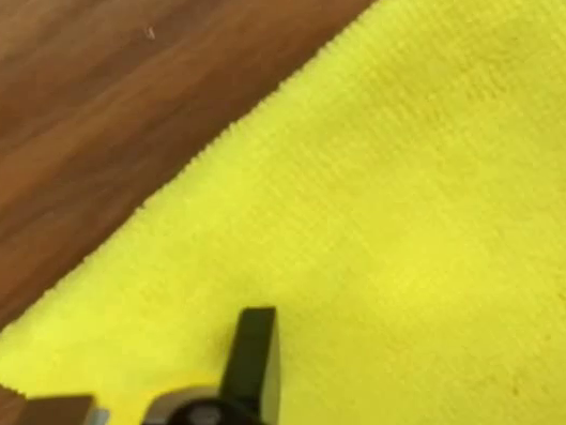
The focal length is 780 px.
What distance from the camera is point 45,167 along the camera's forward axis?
188 mm

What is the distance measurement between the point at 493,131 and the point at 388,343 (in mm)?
52

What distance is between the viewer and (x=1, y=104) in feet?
0.609

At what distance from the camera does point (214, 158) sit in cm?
16.5

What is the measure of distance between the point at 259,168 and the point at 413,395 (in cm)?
6.3

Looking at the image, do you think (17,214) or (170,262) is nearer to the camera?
(170,262)

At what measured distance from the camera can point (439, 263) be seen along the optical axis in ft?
0.552

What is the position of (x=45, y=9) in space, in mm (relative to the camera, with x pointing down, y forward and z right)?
(-44, 180, -51)

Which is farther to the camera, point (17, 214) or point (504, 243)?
point (17, 214)

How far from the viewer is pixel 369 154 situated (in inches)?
6.38

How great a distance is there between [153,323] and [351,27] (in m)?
0.076

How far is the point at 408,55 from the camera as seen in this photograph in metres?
0.157

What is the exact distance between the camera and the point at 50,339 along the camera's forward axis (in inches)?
6.98

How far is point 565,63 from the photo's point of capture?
15.6cm

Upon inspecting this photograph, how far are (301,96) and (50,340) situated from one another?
7.7 centimetres

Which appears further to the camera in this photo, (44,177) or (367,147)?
(44,177)

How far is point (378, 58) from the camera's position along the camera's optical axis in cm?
15.8

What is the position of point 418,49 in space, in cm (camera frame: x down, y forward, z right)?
(-3.3, 15.7, 2.7)

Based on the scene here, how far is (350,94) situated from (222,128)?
36mm

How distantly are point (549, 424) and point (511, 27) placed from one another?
9.1cm

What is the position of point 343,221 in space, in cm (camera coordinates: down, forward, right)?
(0.2, 16.6, 1.3)
